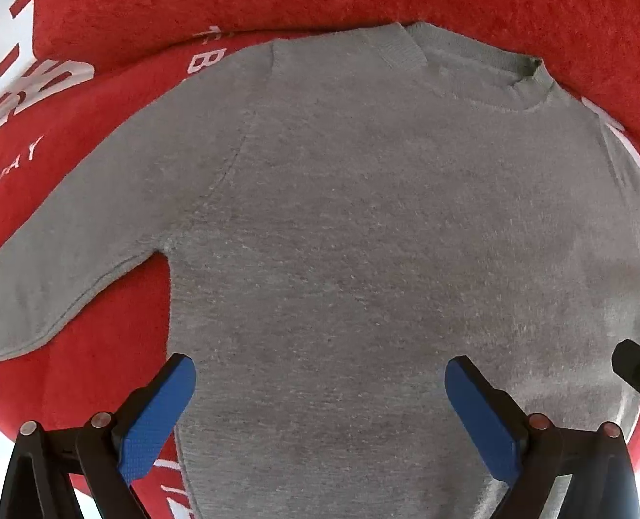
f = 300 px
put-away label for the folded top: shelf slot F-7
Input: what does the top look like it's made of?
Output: it looks like a soft knit fabric, maybe cotton or a blend.
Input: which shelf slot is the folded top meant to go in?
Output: slot F-7
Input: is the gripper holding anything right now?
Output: no, the gripper doesn't seem to be gripping anything, its fingers are open.
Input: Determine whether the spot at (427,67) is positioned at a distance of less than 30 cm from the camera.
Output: yes
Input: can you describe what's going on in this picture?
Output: a grey long-sleeved top is laid out on a red fabric with white lettering and markings. black gripper fingers with blue pads reach in from the bottom corners, and another dark piece pokes in at the right edge.
